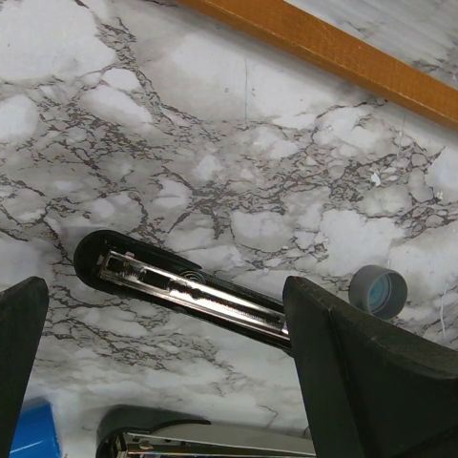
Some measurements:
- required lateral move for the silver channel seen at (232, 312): Right
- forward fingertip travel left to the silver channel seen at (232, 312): 2.1 centimetres
